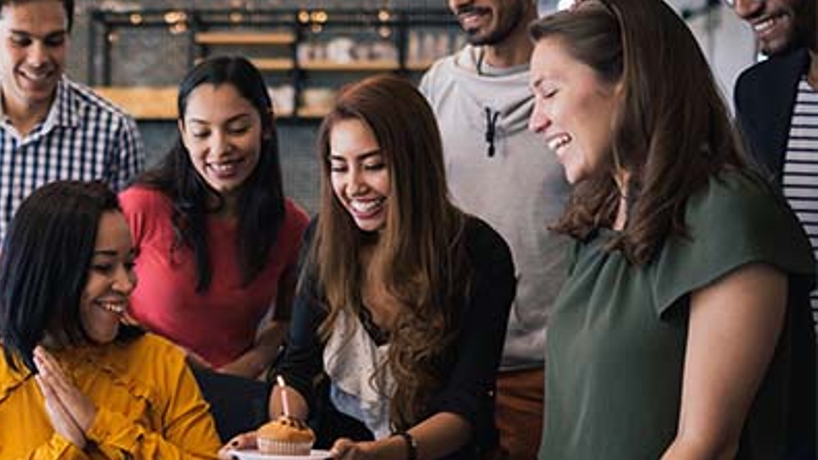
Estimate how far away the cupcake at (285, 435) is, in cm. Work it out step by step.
Edges: (255, 435), (314, 435)
Real span ≈ 9.4 cm
Span in pixels = 314 - 255 = 59 px
Focal length ≈ 1210 px
Depth = focal length * real span / span in pixels = 1210 * 9.4 / 59 = 192.8 cm
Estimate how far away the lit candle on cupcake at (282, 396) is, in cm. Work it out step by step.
Edges: (280, 375), (286, 417)
Real span ≈ 7.9 cm
Span in pixels = sqrt((286 - 280)^2 + (417 - 375)^2) = 42 px
Depth = focal length * real span / span in pixels = 1210 * 7.9 / 42 = 227.6 cm
